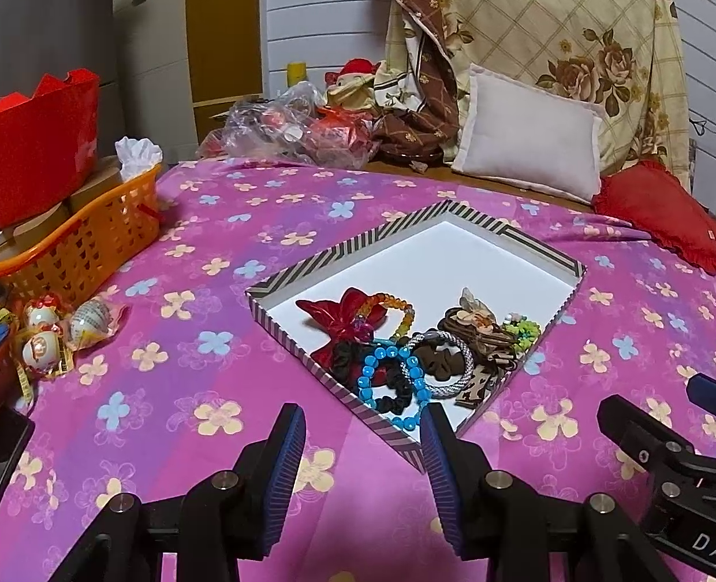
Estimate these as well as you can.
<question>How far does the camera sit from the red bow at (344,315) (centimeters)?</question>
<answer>32.2 centimeters</answer>
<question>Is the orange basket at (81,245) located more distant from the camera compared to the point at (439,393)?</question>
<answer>yes</answer>
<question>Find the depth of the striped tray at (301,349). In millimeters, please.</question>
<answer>274 millimeters</answer>
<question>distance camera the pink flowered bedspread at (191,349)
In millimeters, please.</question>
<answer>317 millimeters</answer>
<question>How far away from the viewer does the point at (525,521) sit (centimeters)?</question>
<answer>5.7 centimeters</answer>
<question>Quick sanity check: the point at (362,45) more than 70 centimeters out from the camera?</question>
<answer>yes</answer>
